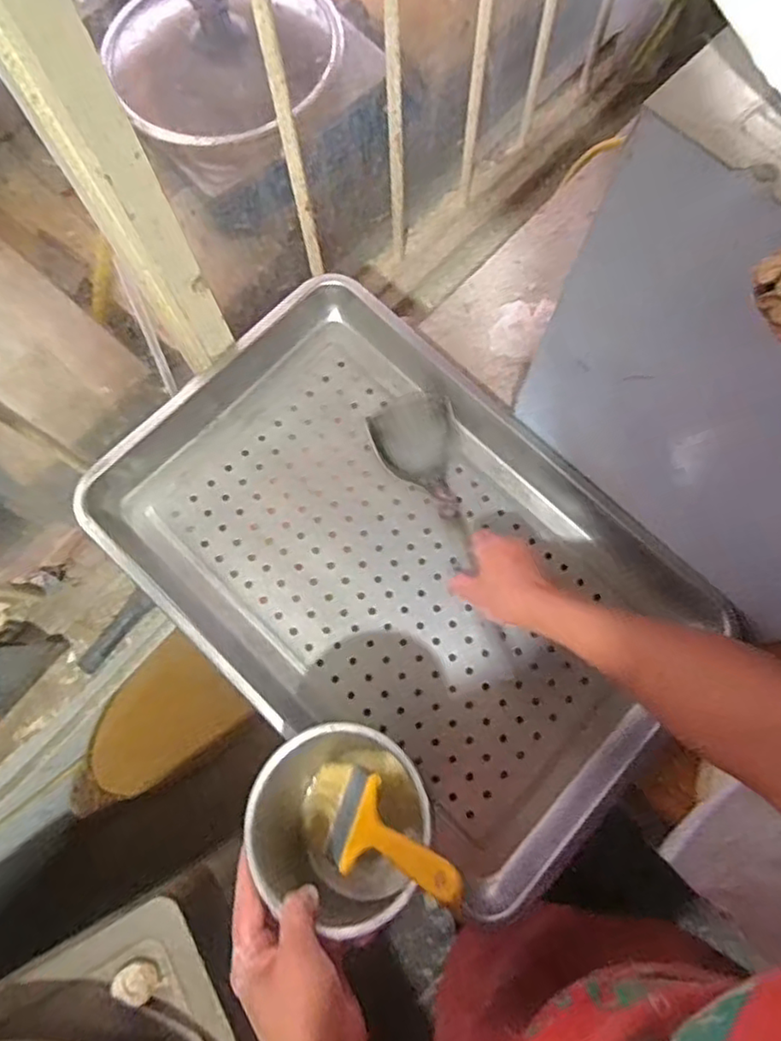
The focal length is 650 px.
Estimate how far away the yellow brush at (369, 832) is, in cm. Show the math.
Edge pixels: (331, 763), (450, 907)
Real size across the view: about 13.6 cm
Apparent size = sqrt((450 - 331)^2 + (907 - 763)^2) = 187 px
Distance = focal length * real size / apparent size = 650 * 13.6 / 187 = 47.3 cm
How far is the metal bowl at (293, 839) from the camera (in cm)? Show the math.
Edge pixels: (337, 722), (337, 942)
Real size across the view: about 17.3 cm
Apparent size = 942 - 722 = 220 px
Distance = focal length * real size / apparent size = 650 * 17.3 / 220 = 51.1 cm
